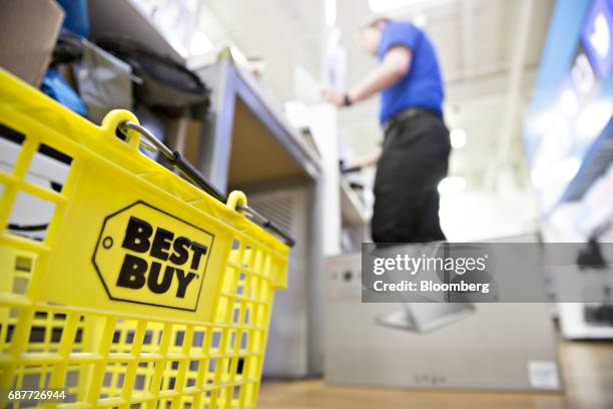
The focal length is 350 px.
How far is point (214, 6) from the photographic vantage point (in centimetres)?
329

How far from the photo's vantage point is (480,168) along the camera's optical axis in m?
6.70

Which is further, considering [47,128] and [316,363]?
[316,363]

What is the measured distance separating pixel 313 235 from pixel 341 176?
53 cm

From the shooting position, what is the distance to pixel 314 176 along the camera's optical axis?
1.73 m

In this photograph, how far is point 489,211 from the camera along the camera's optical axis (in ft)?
22.0

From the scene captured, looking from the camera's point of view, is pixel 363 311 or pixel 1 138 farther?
pixel 363 311

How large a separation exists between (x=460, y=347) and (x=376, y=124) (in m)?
4.38

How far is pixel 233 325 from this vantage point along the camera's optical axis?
1.48 feet

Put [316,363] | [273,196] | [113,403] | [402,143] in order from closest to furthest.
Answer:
1. [113,403]
2. [402,143]
3. [316,363]
4. [273,196]

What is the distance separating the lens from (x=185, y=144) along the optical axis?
129 cm

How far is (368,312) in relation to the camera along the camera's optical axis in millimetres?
1312

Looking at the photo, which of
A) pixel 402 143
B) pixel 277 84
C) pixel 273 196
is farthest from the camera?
pixel 277 84

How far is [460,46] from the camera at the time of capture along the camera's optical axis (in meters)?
3.83

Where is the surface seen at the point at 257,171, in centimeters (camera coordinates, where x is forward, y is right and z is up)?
(171, -24, 16)

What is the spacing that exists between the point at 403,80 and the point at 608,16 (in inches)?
58.1

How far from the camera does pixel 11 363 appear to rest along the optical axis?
23 cm

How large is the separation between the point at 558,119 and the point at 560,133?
0.13 m

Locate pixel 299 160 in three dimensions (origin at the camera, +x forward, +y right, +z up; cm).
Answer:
(156, -3, 19)

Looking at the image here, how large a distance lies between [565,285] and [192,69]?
2800 mm

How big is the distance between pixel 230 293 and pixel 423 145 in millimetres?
905

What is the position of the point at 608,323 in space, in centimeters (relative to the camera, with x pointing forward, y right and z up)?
(292, 250, -98)

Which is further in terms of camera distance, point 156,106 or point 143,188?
point 156,106
